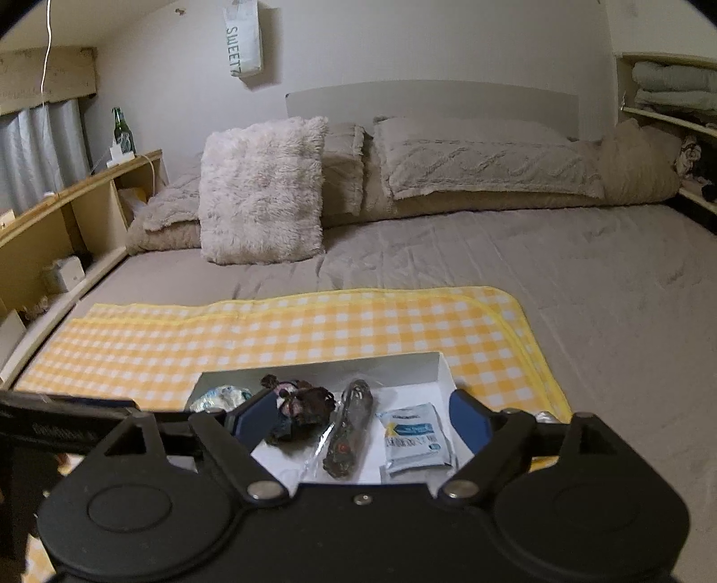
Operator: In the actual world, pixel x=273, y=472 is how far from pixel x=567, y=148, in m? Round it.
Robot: 1.14
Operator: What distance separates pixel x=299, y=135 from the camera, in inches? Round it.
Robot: 28
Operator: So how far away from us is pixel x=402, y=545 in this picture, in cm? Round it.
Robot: 4
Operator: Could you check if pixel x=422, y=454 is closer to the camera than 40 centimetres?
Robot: yes
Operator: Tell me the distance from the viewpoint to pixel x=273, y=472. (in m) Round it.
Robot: 0.32
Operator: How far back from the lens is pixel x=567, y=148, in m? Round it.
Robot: 0.83
